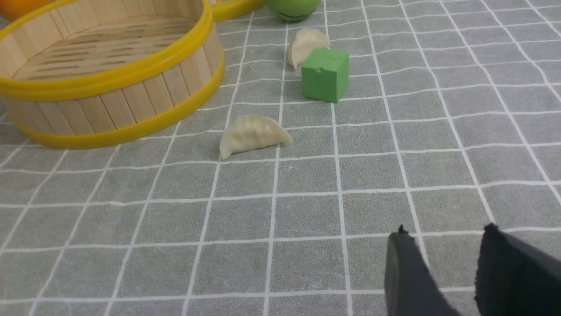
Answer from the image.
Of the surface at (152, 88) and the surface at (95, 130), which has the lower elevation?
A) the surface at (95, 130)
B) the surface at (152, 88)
A

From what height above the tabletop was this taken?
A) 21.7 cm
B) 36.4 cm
A

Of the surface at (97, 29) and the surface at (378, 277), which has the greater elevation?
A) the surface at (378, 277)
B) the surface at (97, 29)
B

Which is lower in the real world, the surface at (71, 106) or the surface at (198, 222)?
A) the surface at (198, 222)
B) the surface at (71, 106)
A

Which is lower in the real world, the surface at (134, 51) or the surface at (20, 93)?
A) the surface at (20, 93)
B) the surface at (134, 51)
B

